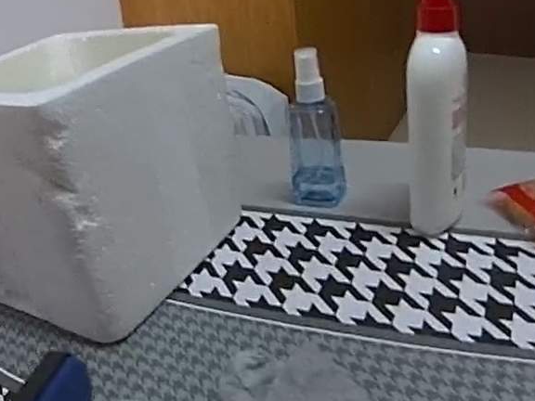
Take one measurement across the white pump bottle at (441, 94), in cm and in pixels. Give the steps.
Physical span ≈ 4.3 cm
Edge pixels: (405, 97), (466, 93)
Span in the image = √((466 − 405)² + (97 − 93)²) = 61 px
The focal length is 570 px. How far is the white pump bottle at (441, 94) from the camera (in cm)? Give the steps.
Depth = focal length × physical span ÷ span in the image = 570 × 4.3 ÷ 61 = 40.2 cm
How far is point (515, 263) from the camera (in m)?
0.380
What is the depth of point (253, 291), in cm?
37.9
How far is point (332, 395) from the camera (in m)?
0.269
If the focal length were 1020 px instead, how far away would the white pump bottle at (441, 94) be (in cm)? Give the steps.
Depth = focal length × physical span ÷ span in the image = 1020 × 4.3 ÷ 61 = 71.9 cm
